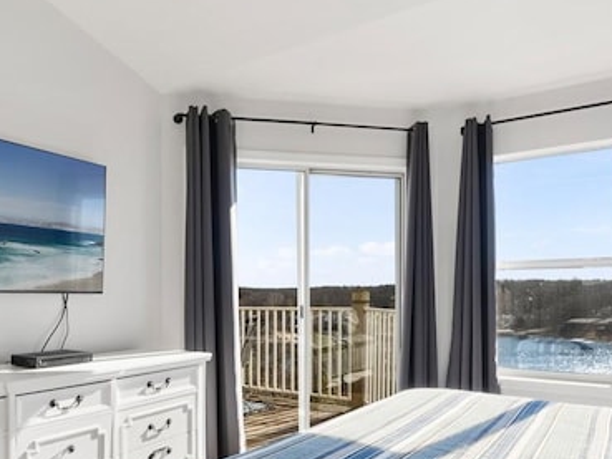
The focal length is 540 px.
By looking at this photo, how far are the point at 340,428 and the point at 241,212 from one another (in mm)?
2207

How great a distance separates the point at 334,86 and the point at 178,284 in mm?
1578

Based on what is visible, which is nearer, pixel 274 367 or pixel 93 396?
pixel 93 396

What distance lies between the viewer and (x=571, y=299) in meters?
3.39

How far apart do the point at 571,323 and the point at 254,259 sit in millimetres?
2077

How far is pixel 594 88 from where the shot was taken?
131 inches

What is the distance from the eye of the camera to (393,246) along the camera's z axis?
12.6ft

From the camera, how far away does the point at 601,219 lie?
3.37m

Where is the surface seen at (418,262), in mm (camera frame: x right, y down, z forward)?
(762, 232, 3634)

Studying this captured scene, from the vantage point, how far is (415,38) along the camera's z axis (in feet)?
9.59

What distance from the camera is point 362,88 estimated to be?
3502 mm

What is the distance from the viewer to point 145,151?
3.36m

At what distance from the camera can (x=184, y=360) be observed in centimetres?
274

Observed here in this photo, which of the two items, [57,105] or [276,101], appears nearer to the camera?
[57,105]

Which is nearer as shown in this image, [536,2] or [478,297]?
[536,2]

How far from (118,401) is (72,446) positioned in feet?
0.90

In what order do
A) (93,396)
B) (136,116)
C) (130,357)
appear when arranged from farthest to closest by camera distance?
1. (136,116)
2. (130,357)
3. (93,396)

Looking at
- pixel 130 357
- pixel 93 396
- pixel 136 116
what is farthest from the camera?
pixel 136 116

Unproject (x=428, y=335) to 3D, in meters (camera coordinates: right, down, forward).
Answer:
(0.82, 0.71, 3.53)

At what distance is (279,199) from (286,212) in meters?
0.10

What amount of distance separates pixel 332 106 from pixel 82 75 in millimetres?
1577

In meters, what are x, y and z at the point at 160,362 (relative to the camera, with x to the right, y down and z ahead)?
(-0.72, 0.66, 2.60)

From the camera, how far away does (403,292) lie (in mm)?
3642
